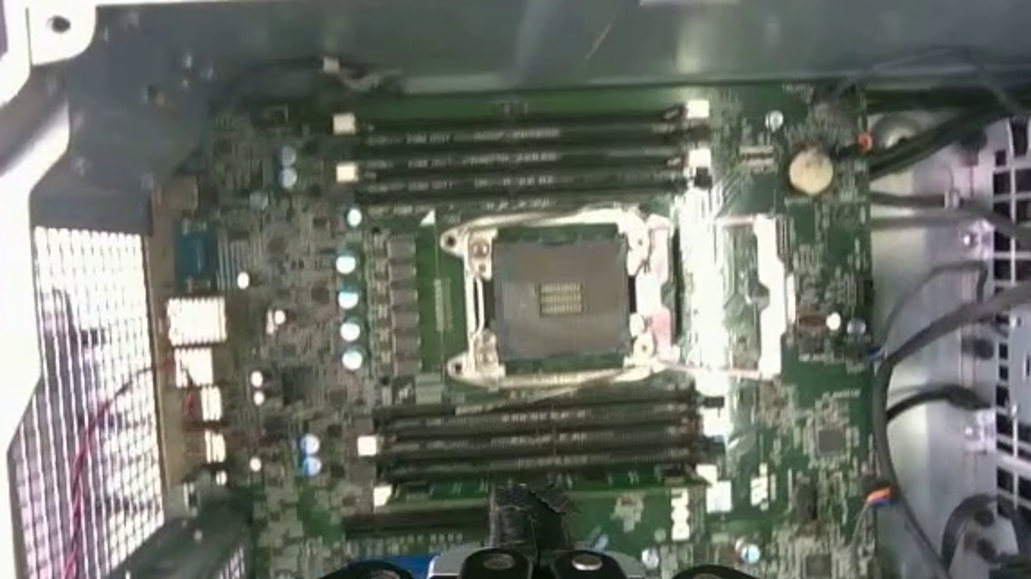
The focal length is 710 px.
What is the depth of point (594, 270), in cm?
31.1
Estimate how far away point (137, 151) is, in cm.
22.1
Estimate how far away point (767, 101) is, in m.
0.31
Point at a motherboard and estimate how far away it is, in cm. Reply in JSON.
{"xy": [592, 295], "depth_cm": 31.1}
